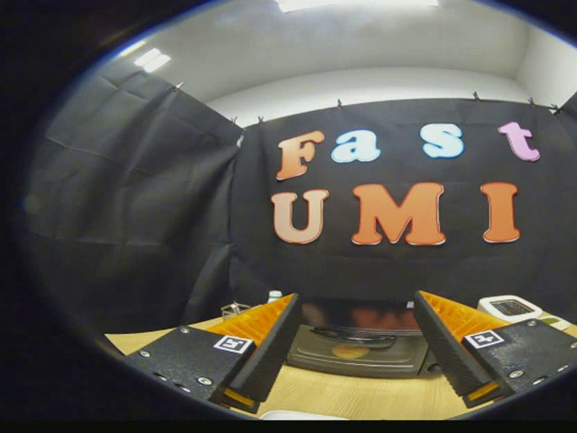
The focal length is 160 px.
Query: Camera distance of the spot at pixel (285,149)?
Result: 32.8 inches
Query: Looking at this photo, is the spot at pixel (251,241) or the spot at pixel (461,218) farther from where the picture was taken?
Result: the spot at pixel (251,241)
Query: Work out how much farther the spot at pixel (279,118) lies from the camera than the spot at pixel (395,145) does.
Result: 11.0 inches
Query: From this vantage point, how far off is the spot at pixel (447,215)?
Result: 16.4 inches
